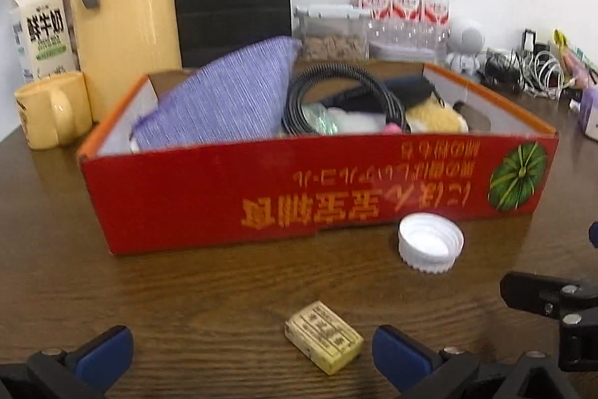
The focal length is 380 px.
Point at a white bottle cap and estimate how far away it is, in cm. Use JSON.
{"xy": [431, 243], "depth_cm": 20.2}
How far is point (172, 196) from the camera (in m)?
0.21
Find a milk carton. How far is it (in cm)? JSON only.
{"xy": [42, 30], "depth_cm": 43.7}
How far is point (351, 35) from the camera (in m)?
0.51
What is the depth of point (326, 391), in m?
0.15
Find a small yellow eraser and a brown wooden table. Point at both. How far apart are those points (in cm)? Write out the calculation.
Small yellow eraser: pixel (323, 344), depth ≈ 15.9 cm
Brown wooden table: pixel (4, 262), depth ≈ 23.6 cm
Offset across the image ≈ 21.8 cm
Depth offset = 23.6 - 15.9 = 7.7 cm
Distance = √(offset across the image² + depth offset²) = √(21.8² + 7.7²) = 23.1 cm
